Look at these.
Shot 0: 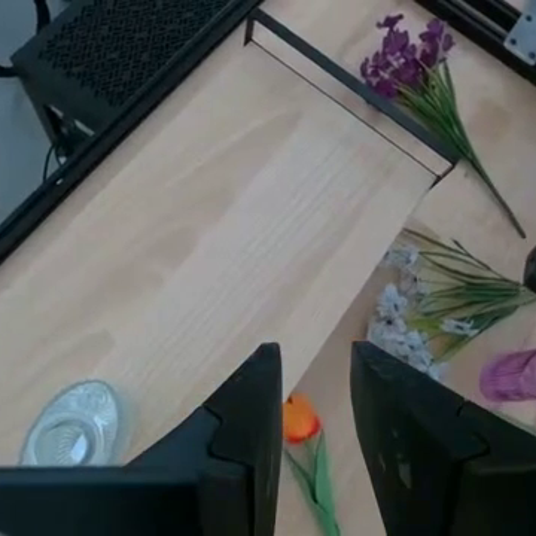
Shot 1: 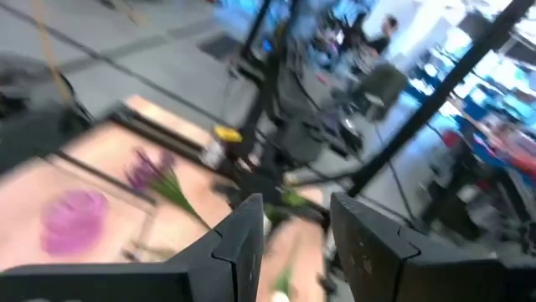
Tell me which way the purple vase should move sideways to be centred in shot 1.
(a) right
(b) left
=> a
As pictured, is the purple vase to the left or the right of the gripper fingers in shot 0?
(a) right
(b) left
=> a
